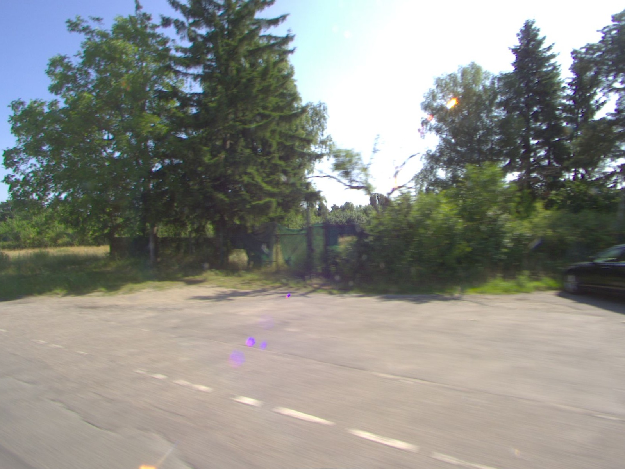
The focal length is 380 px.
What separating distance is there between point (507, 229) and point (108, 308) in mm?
12793

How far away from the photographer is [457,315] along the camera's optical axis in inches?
326

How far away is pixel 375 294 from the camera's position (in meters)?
11.6

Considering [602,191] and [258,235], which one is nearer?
[258,235]

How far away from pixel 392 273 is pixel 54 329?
9597 mm

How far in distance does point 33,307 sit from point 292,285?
23.3 feet

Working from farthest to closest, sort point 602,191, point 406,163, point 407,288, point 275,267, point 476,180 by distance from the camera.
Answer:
point 602,191 → point 275,267 → point 406,163 → point 476,180 → point 407,288

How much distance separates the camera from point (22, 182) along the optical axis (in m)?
18.4

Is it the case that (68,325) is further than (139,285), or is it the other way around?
(139,285)

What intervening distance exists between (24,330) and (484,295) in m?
11.3

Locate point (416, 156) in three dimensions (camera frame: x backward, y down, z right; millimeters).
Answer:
(-14323, -2803, 3929)

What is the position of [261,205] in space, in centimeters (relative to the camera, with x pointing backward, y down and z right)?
(-1555, -112, -206)

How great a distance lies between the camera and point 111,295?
38.9 feet

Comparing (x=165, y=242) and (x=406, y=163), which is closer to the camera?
(x=406, y=163)

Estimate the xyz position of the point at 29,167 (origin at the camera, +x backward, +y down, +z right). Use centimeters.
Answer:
(-1748, -285, -1251)

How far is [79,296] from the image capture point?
12.0 metres

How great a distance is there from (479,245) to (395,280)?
3.17m

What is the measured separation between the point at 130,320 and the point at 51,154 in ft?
52.2

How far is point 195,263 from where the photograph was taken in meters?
17.3

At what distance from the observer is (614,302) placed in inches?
387

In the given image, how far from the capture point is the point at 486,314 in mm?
8441

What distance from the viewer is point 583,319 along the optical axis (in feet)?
25.2

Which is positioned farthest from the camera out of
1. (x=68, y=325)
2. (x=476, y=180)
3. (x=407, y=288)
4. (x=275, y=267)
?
(x=275, y=267)
